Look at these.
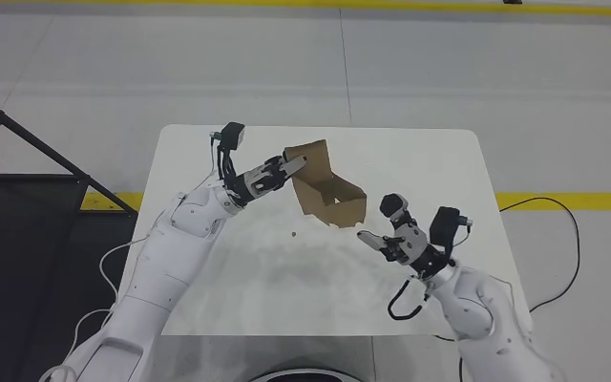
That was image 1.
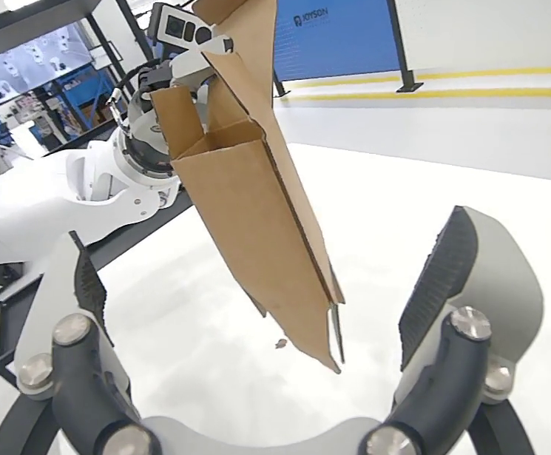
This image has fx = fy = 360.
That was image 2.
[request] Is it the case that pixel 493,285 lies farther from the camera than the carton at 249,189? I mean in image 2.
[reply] Nope.
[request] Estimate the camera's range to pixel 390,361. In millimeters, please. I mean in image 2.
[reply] About 326 millimetres.
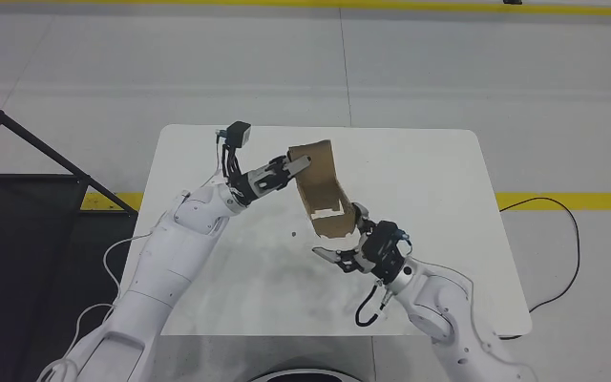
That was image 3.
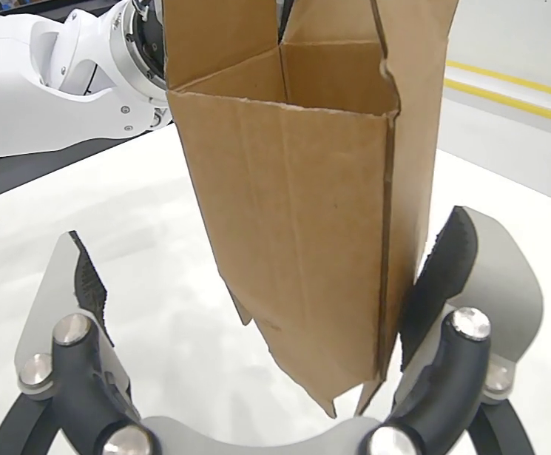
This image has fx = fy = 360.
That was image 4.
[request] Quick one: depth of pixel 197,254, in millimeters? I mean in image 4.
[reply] About 389 millimetres.
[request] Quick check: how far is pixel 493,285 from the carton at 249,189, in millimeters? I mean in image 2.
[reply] About 120 millimetres.
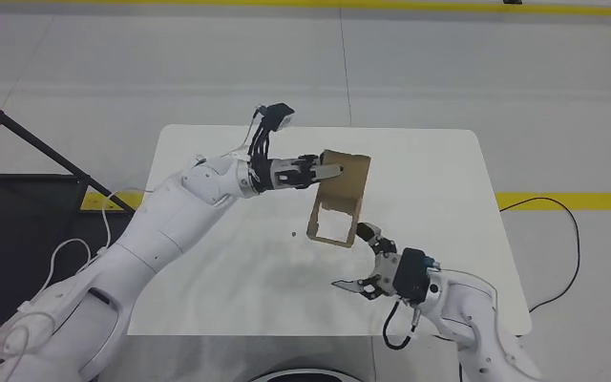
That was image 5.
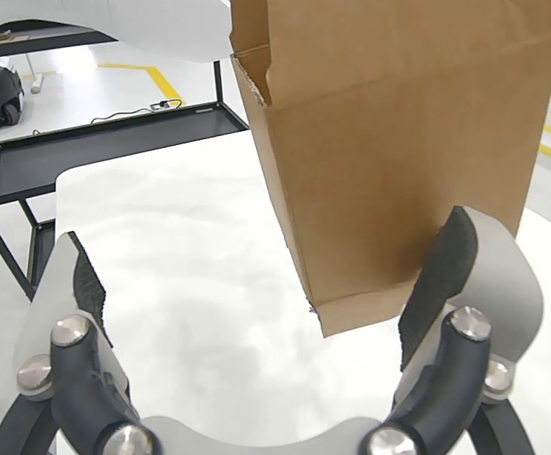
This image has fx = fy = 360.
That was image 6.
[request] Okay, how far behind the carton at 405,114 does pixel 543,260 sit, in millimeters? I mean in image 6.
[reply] About 330 millimetres.
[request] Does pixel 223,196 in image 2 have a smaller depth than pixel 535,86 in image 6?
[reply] Nope.
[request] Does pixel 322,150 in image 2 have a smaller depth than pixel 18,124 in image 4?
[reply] Nope.
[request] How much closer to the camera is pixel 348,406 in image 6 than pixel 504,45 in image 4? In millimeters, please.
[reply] 1529 millimetres.
